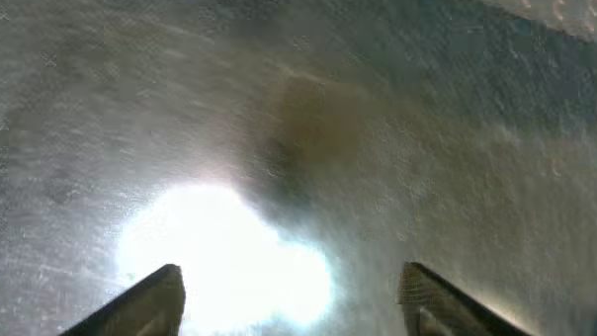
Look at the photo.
What is the depth value of the point at (479, 216) in centimetres?
24.9 cm.
From this vantage point, how far off is the point at (353, 194) in centimetres?
24.2 cm.
what is distance of the point at (75, 236) to the camera
(Unit: centimetres)
22.9 cm.
